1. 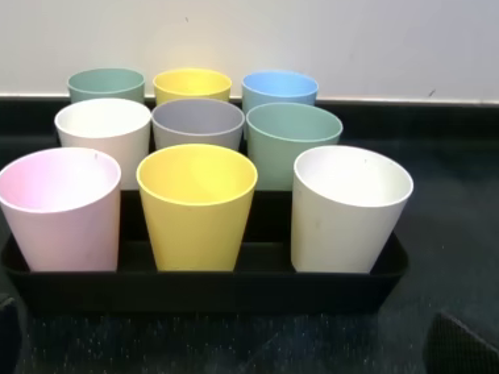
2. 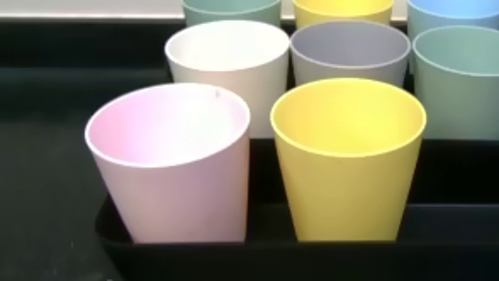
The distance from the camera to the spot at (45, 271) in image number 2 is 333 mm.
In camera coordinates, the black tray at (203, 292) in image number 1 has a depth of 280 mm.
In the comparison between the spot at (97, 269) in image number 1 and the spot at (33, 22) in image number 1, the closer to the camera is the spot at (97, 269) in image number 1.
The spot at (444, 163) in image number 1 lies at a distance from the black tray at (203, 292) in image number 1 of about 365 mm.
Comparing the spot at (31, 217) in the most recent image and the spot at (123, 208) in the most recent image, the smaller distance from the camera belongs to the spot at (123, 208) in the most recent image.
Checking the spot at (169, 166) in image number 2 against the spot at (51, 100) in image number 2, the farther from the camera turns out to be the spot at (51, 100) in image number 2.
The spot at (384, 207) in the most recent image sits 269 mm from the camera.
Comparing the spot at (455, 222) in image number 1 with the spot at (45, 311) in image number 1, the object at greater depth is the spot at (455, 222) in image number 1.
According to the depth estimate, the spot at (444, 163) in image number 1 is 523 mm from the camera.
